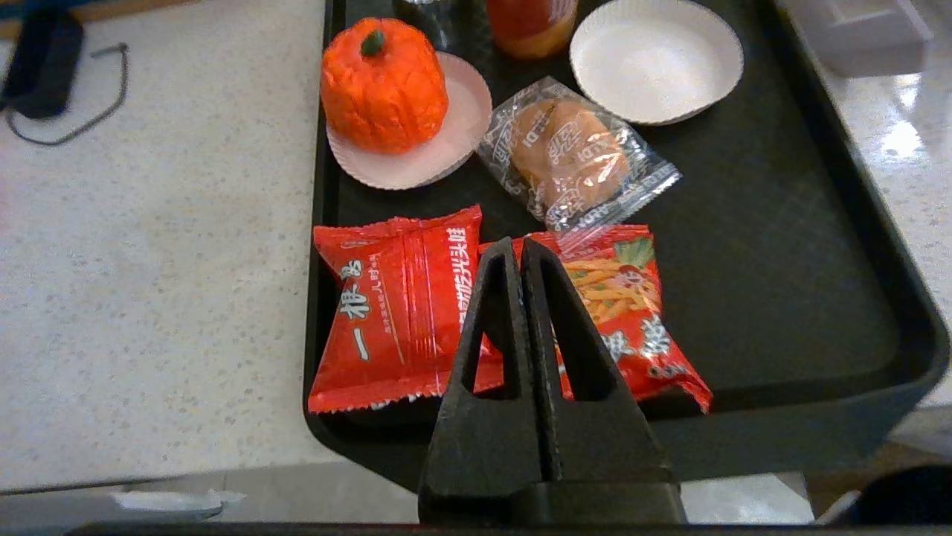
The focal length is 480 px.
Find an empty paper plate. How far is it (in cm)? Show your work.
Position in the image: (656, 58)
Edges: (570, 62), (744, 62)
Apparent size = 744 - 570 = 174 px
Actual size ≈ 10.4 cm
Distance = focal length * actual size / apparent size = 480 * 10.4 / 174 = 28.7 cm
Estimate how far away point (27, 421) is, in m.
0.266
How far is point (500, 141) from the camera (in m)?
0.272
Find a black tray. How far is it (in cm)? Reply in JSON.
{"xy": [782, 260], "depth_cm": 24.6}
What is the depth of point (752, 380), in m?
0.226
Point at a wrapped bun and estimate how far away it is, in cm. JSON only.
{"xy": [569, 152], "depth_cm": 25.3}
